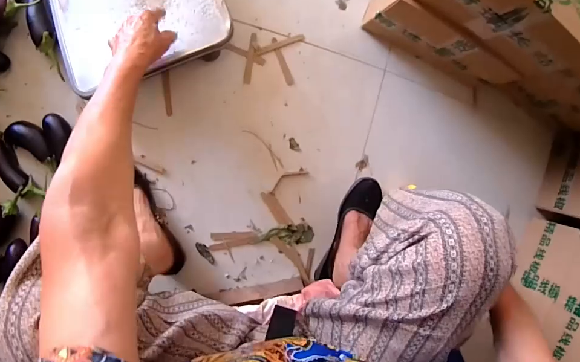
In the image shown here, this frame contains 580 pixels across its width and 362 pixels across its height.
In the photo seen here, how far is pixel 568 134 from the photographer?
75.0 centimetres

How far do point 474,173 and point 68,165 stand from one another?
2.604 ft

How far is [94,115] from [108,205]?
0.291ft

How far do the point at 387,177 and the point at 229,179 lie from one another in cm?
31.6

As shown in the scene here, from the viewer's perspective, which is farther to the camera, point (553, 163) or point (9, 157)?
point (553, 163)

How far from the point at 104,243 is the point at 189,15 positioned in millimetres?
435

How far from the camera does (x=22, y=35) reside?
0.573 metres

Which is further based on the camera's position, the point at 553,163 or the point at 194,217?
the point at 553,163

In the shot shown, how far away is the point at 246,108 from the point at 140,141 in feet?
0.692

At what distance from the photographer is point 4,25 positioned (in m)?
0.521

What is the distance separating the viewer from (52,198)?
0.251 metres

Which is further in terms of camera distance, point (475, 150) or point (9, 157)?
point (475, 150)

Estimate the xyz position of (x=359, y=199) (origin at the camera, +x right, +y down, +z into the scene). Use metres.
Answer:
(0.133, 0.038, 0.708)

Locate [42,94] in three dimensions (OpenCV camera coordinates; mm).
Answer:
(-491, -155, 601)

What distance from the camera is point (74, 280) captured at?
22.5 cm

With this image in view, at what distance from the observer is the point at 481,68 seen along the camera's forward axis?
0.613 metres

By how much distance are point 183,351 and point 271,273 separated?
34.6 cm

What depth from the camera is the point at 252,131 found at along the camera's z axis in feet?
2.232

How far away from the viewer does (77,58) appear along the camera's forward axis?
52.2cm

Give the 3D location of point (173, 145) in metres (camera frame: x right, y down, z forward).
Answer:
(-0.215, -0.063, 0.662)

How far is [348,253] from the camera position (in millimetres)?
659
